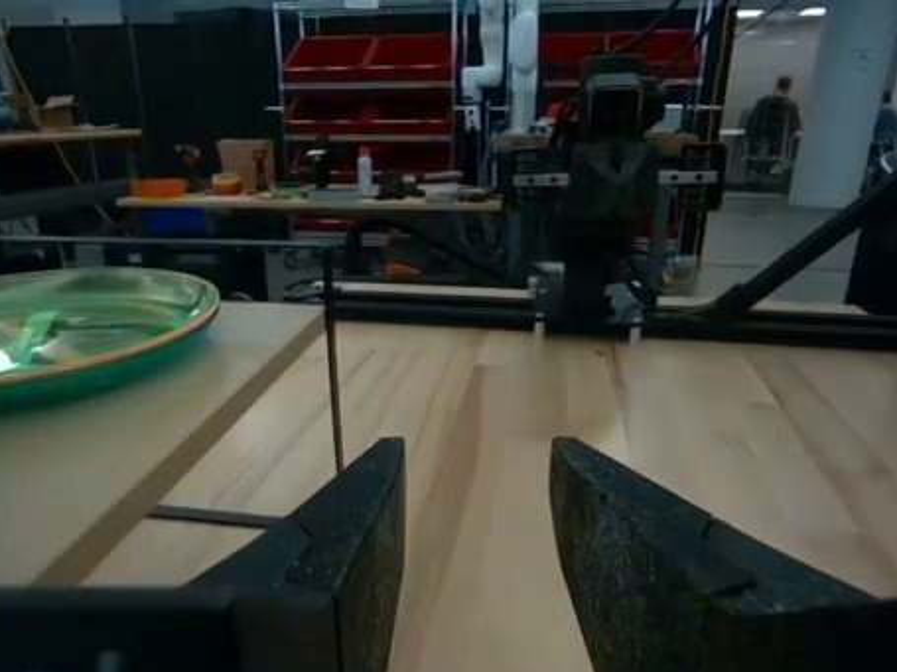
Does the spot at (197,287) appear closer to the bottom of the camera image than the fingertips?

No.

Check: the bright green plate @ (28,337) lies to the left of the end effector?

Yes.

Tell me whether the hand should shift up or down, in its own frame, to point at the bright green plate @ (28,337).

Down.

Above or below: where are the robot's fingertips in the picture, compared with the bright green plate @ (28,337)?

Below.

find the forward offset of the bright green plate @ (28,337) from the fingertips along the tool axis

168mm.

